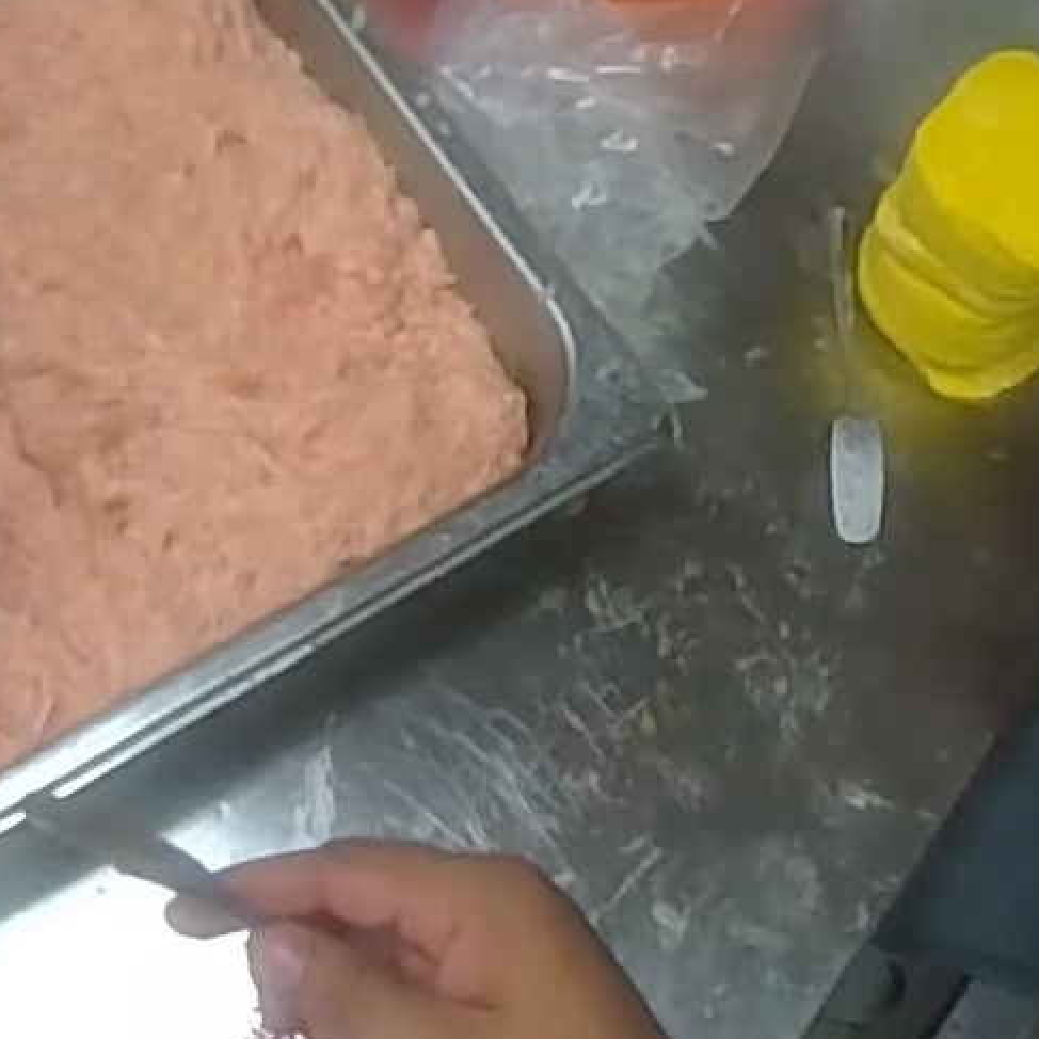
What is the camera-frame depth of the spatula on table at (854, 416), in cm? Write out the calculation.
Opposite edges: (846, 210), (850, 546)
True size parallel to the image plane: about 12.6 cm
Size in the image = sqrt((850 - 846)^2 + (546 - 210)^2) = 336 px
Focal length: about 1450 px
Distance from the camera = focal length * true size / size in the image = 1450 * 12.6 / 336 = 54.4 cm
